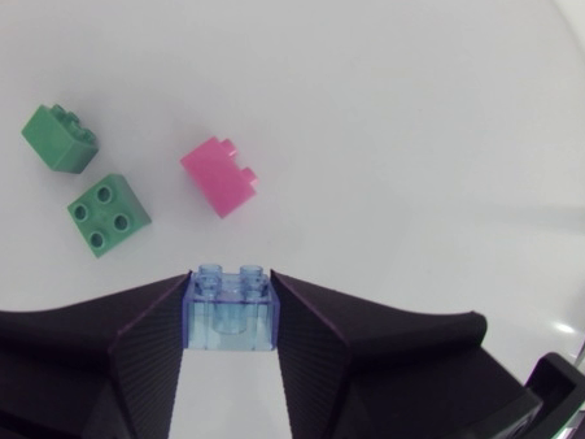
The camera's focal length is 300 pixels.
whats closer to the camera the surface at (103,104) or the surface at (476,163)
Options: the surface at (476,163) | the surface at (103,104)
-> the surface at (103,104)
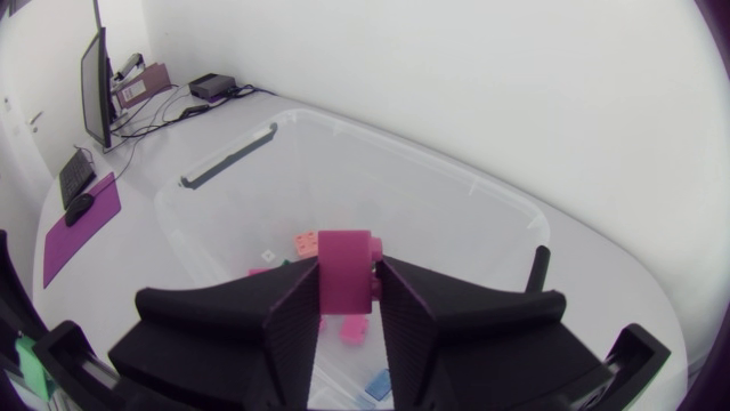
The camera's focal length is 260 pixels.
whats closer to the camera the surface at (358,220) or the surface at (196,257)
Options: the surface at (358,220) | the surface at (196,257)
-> the surface at (196,257)
